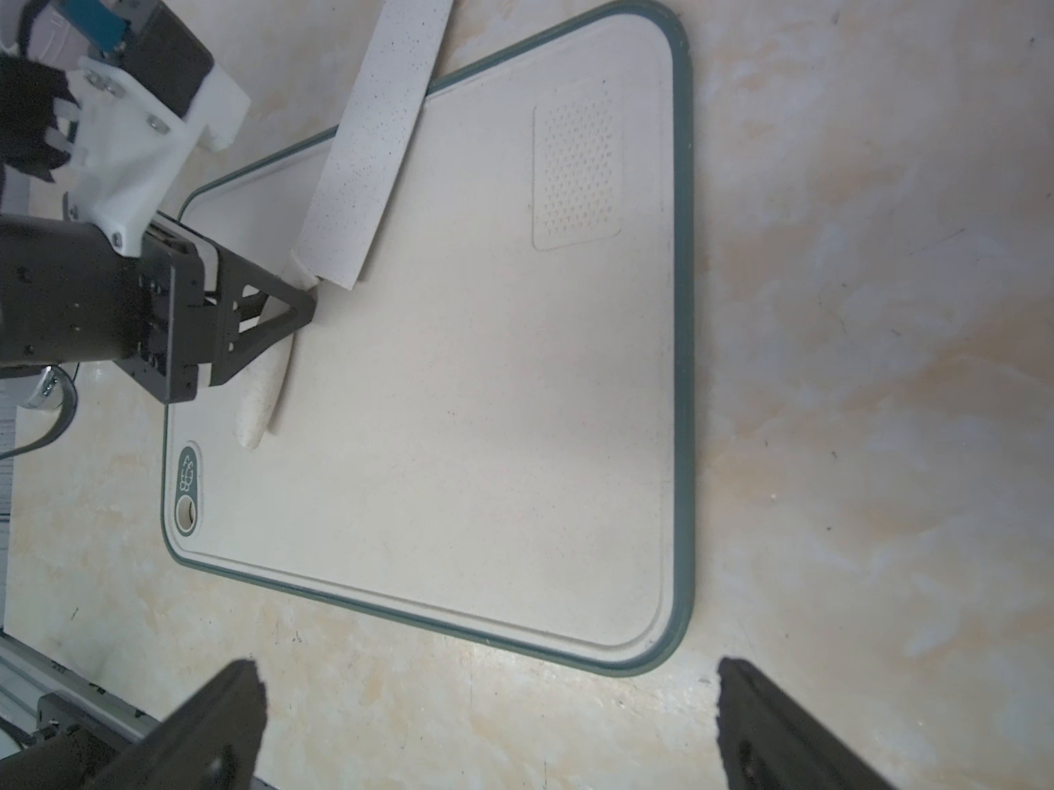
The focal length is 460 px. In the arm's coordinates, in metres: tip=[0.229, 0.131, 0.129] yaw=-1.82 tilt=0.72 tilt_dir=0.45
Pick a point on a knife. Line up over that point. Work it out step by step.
Knife: at (370, 157)
Spot straight below the gripper: (630, 542)
Gap right in the picture: about -0.155 m
Gap up in the picture: about 0.199 m
Picture right, in the arm's axes = (cos(yaw), sin(yaw)) = (cos(-1.82), sin(-1.82)) = (-0.247, -0.969)
Picture up, in the arm's axes = (-sin(yaw), cos(yaw)) = (0.969, -0.247)
Move = gap right * picture right + gap up * picture up = -0.155 * (-0.247, -0.969) + 0.199 * (0.969, -0.247) = (0.231, 0.101) m
New position = tip + move = (0.229, 0.131) + (0.231, 0.101) = (0.460, 0.232) m
Length of the move = sqrt(0.231^2 + 0.101^2) = 0.252 m
Lined up before moving (within 0.02 m)? 0.252 >= 0.02, so no
